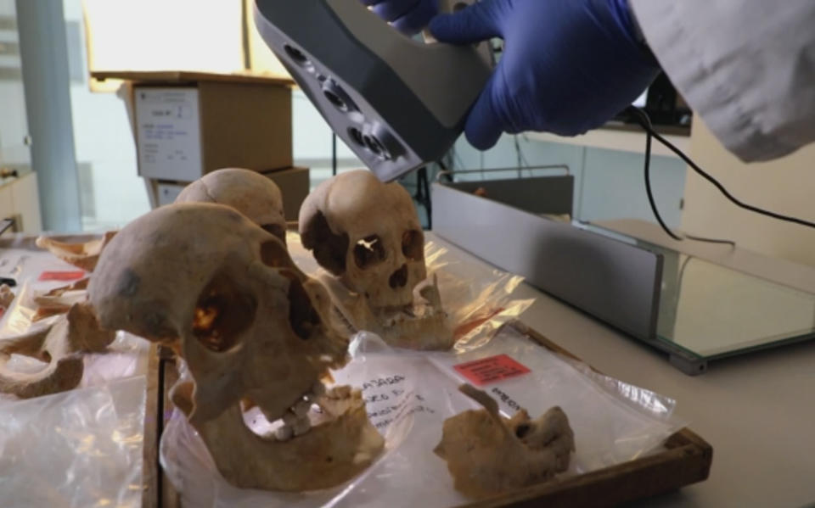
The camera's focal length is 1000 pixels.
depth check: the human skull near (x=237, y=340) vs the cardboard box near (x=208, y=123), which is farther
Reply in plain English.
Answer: In terms of distance to the camera, between the human skull near (x=237, y=340) and the cardboard box near (x=208, y=123) the larger belongs to the cardboard box.
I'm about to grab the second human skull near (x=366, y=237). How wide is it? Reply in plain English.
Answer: The real-world width of the second human skull near (x=366, y=237) is close to 14.1 cm.
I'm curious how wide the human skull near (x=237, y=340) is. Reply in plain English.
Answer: Edge to edge, the human skull near (x=237, y=340) spans 12.6 cm.
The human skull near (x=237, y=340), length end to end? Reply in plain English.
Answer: At its longest, the human skull near (x=237, y=340) measures roughly 23.4 cm.
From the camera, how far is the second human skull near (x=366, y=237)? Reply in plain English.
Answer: The camera sees the second human skull near (x=366, y=237) at a depth of 93.4 cm.
